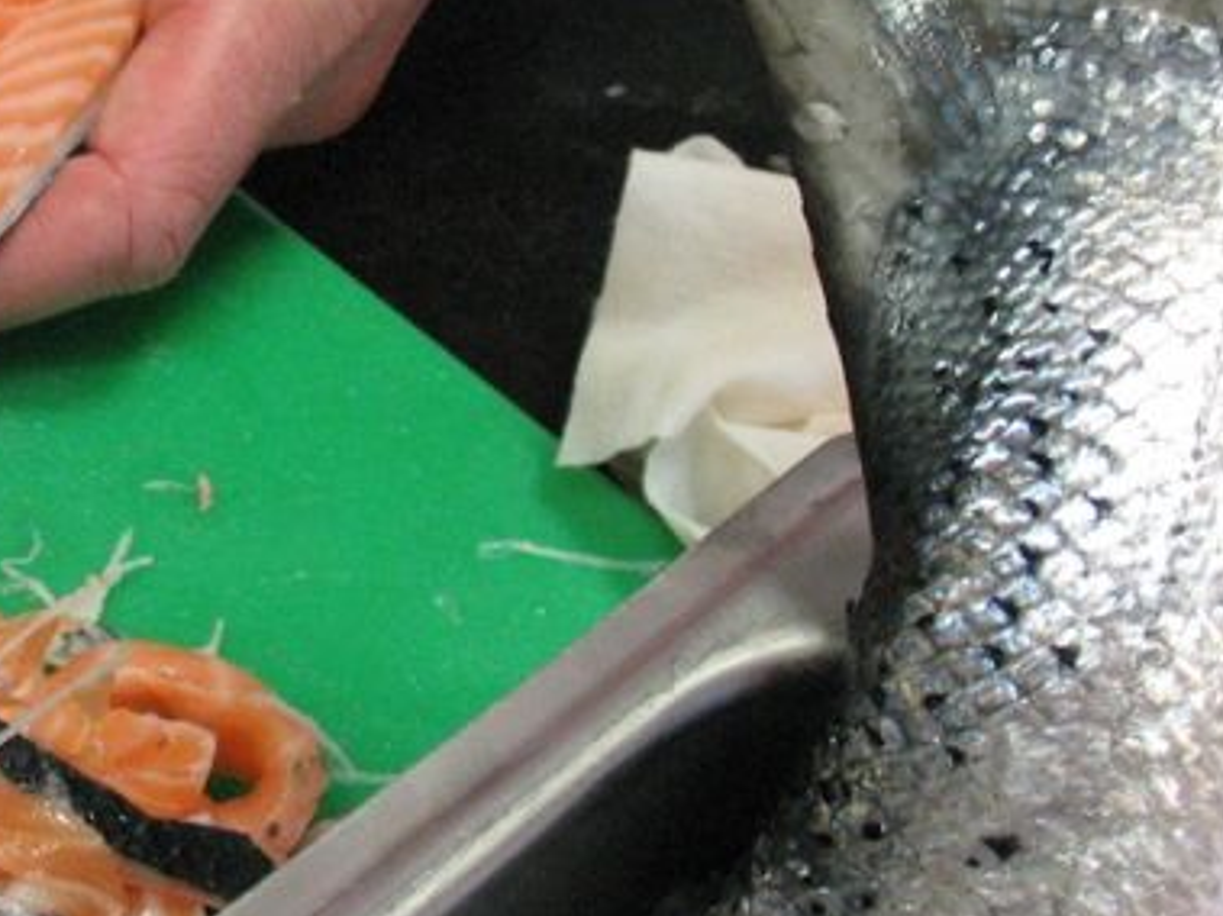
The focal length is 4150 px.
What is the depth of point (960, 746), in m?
0.562
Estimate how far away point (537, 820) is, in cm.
57.3
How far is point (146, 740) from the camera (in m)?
0.682
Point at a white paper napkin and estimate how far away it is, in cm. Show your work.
Pixel: (705, 340)
Edges: (695, 543), (714, 143)
Size in the image = √((714 − 695)² + (543 − 143)²) = 400 px
Actual size ≈ 7.1 cm
Distance = focal length × actual size ÷ size in the image = 4150 × 7.1 ÷ 400 = 73.7 cm
